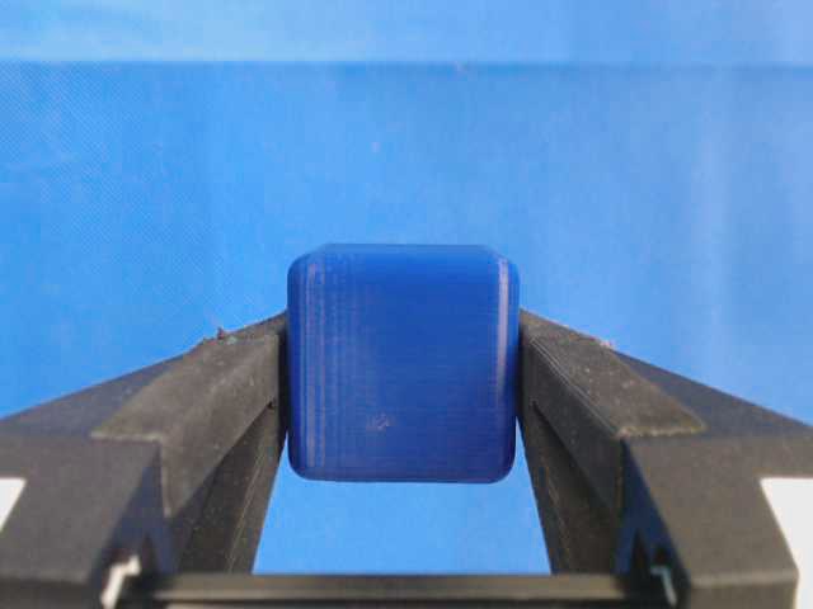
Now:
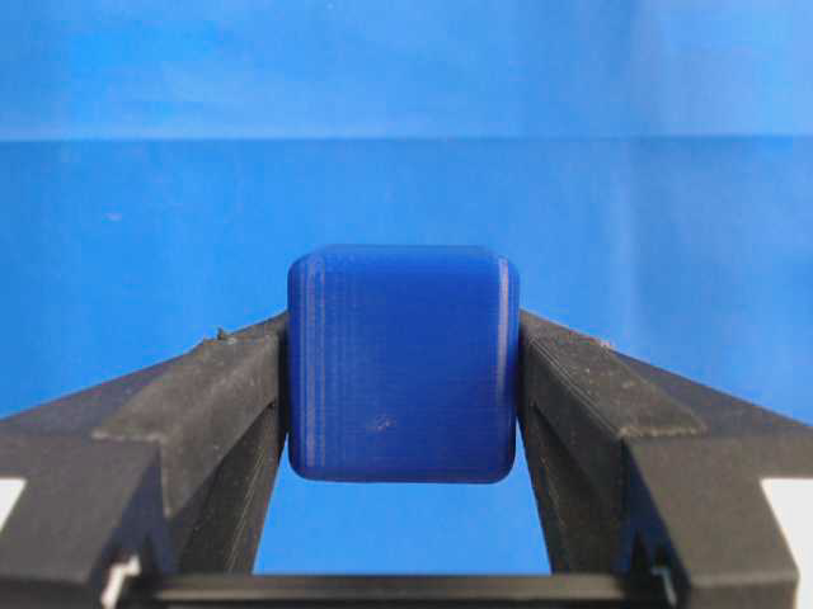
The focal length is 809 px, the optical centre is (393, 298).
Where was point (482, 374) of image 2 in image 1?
moved
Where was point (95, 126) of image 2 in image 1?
out of view
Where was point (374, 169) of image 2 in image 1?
[357, 110]
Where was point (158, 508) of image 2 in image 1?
on the gripper
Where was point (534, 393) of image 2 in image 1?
on the gripper
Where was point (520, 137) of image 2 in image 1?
[566, 66]
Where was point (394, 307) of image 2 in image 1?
moved
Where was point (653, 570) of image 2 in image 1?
on the gripper
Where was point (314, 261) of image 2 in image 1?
moved
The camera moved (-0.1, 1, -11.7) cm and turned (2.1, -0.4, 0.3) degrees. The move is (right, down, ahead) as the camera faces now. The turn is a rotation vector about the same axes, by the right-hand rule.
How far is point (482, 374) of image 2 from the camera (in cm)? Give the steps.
Match in image 1: it moved, so can't triangulate
Estimated depth ≈ 13.6 cm
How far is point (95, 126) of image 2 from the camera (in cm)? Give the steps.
Match in image 1: out of view, so can't triangulate
Estimated depth ≈ 39.7 cm
